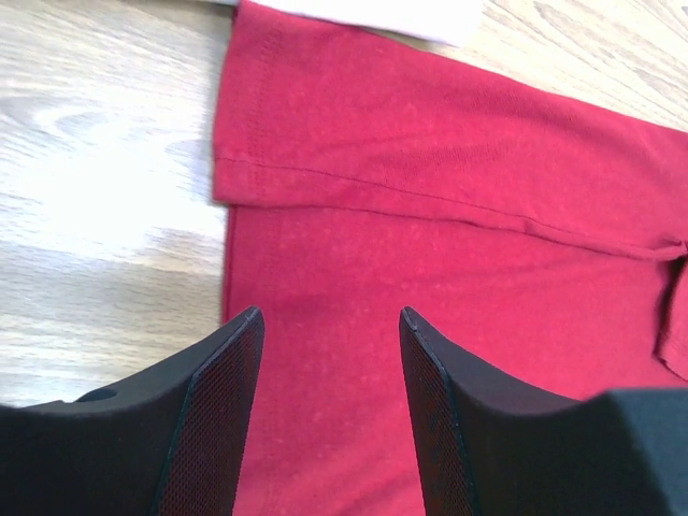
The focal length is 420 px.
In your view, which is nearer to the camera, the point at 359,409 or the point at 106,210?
the point at 106,210

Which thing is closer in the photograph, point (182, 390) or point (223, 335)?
point (182, 390)

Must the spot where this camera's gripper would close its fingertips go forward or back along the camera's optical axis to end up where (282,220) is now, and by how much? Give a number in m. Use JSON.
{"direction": "forward", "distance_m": 0.073}

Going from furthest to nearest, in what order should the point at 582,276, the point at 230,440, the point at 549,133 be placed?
the point at 582,276 → the point at 549,133 → the point at 230,440

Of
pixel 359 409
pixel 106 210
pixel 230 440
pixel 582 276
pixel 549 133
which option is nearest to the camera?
pixel 230 440

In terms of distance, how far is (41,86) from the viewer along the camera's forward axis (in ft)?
0.599

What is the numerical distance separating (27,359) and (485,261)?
0.834ft

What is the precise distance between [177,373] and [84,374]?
13.9cm

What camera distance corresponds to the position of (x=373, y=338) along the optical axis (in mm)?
248

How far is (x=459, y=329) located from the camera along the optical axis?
27.2cm

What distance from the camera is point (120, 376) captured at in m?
0.199

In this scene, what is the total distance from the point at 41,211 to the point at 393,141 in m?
0.178

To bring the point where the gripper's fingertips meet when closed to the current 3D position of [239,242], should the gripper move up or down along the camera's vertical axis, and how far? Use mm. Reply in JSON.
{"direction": "up", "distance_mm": 29}

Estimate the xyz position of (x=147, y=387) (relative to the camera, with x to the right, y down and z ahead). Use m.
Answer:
(-0.038, 0.024, 0.079)

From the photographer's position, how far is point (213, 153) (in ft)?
0.688

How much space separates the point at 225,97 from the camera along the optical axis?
0.686 ft

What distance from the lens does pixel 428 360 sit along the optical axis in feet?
0.314

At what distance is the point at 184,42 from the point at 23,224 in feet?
0.369

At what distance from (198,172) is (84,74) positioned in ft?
0.209

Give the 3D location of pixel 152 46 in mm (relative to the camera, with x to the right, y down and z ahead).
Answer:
(-93, -103, 199)

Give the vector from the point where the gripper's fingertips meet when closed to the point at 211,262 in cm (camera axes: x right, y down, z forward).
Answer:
(-6.2, -1.9, 6.4)

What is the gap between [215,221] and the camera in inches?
8.40

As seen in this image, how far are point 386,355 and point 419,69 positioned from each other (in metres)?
0.172

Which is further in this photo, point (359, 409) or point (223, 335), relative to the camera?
point (359, 409)

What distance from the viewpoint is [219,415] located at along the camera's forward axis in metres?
0.098

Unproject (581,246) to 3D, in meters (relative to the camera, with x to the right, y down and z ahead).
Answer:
(0.174, -0.012, 0.311)

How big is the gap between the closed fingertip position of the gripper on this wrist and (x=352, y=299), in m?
0.092
